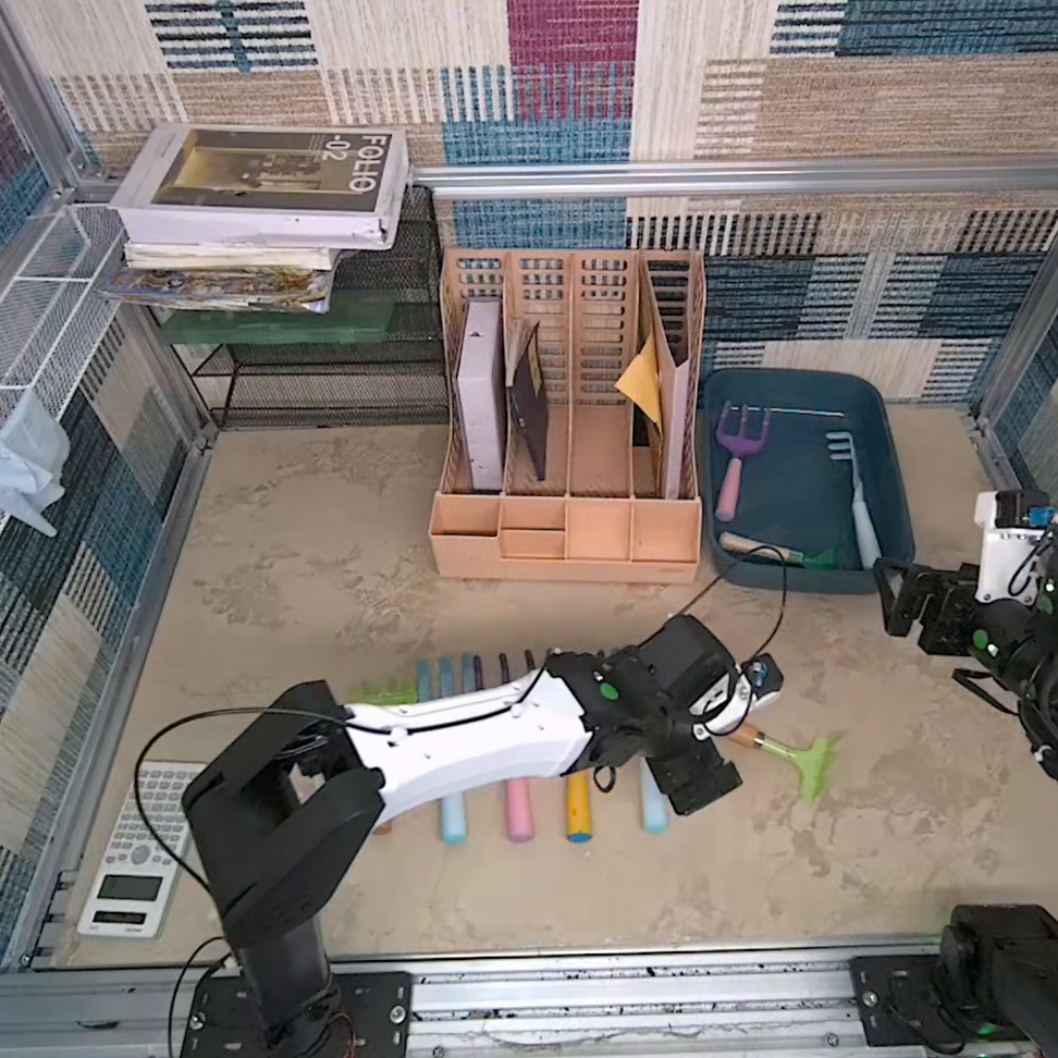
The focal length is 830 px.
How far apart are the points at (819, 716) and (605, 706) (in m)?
0.44
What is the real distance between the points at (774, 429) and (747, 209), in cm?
32.2
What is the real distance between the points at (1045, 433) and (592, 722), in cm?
88.9
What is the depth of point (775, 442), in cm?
118.5
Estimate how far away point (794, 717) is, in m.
0.95
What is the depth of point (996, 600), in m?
0.67
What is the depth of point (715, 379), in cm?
119.5
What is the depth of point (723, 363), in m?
1.22
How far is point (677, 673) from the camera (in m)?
0.65
